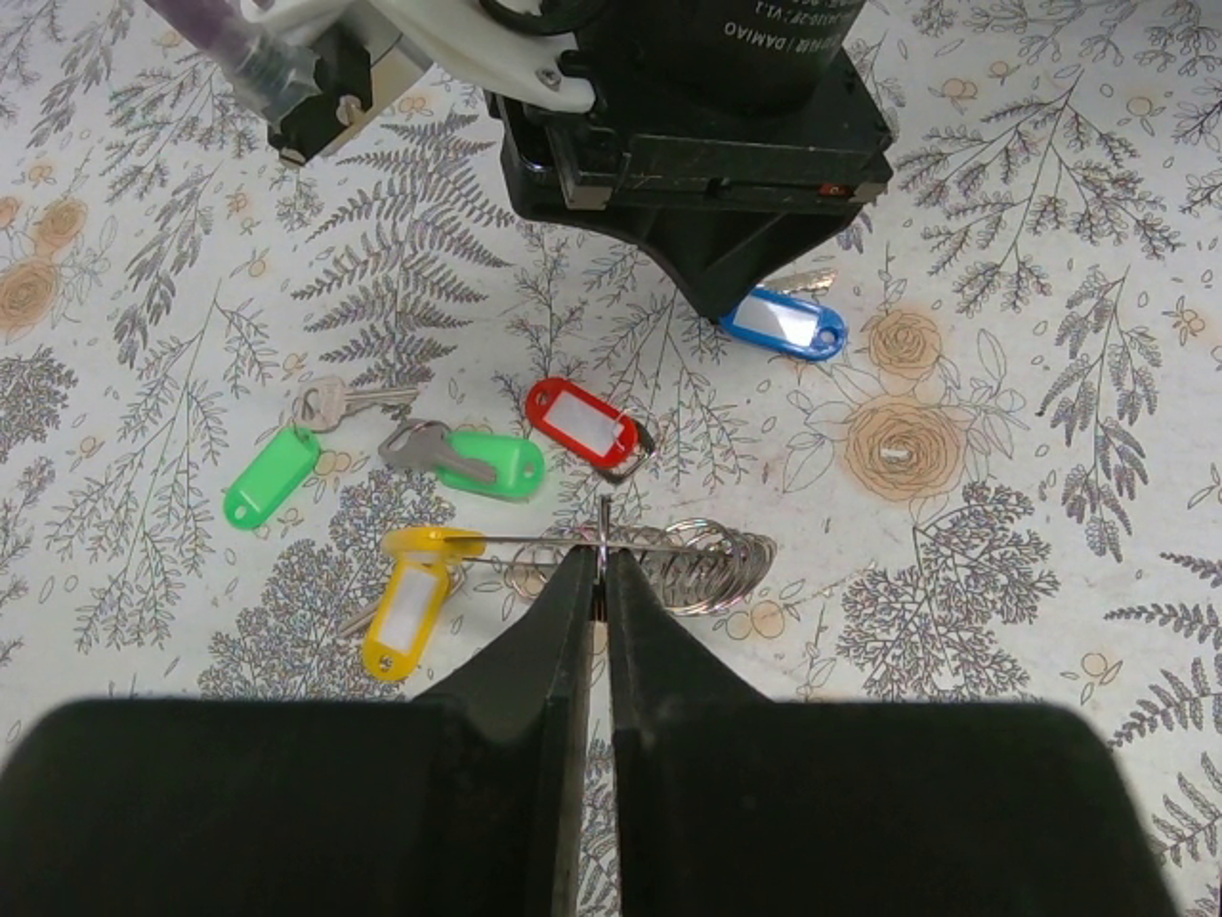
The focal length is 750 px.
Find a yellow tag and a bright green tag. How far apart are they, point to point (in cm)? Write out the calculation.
Yellow tag: pixel (409, 610), depth ≈ 26.9 cm
Bright green tag: pixel (287, 459), depth ≈ 29.8 cm
Gap in the image plane ≈ 7.9 cm
Depth gap = 29.8 - 26.9 = 2.9 cm
Distance = √(gap in the image plane² + depth gap²) = √(7.9² + 2.9²) = 8.4 cm
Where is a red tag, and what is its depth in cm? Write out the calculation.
Location: (592, 428)
Opposite edges: (565, 447), (595, 398)
Size in pixels = √((595 - 565)² + (447 - 398)²) = 57 px
Actual size ≈ 2.2 cm
Distance from the camera = focal length × actual size / size in pixels = 750 × 2.2 / 57 = 28.9 cm
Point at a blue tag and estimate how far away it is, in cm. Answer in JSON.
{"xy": [783, 323], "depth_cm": 28.0}
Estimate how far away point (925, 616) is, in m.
0.244
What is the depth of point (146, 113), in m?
0.383
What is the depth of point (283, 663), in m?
0.276
